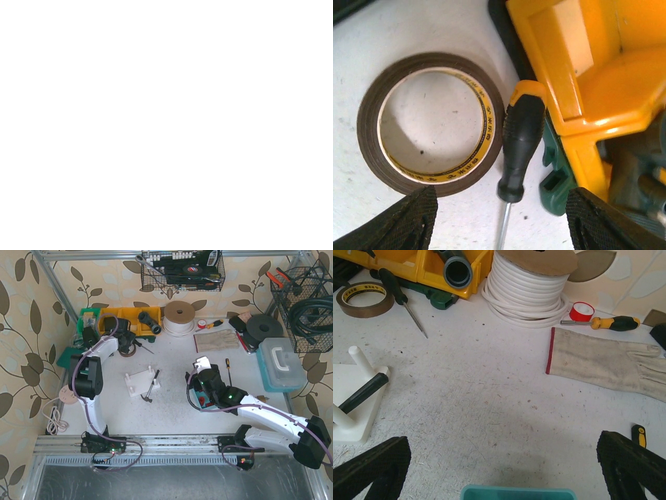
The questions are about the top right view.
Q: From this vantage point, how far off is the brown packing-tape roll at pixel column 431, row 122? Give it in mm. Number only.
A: 152
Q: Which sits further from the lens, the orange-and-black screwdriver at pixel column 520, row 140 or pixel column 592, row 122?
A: pixel column 592, row 122
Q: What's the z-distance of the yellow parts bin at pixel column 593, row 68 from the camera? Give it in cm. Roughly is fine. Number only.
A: 23
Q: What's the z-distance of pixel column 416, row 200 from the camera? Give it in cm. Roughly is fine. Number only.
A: 8
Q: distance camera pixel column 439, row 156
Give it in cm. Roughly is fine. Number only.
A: 16
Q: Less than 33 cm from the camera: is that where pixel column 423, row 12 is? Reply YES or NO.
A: YES
